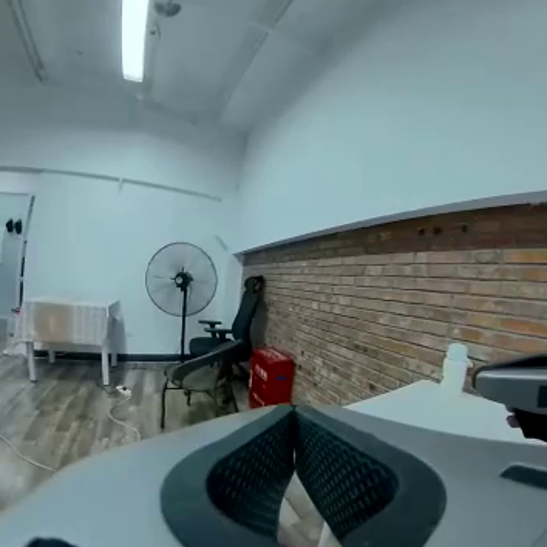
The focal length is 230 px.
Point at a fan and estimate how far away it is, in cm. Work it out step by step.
Location: (183, 278)
Edge pixels: (161, 308), (216, 281)
Size in the image = √((216 − 161)² + (308 − 281)²) = 61 px
True size ≈ 66.7 cm
Distance from the camera = focal length × true size ÷ size in the image = 230 × 66.7 ÷ 61 = 251.5 cm
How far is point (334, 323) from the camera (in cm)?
136.1
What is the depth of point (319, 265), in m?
1.542
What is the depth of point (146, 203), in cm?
233.2
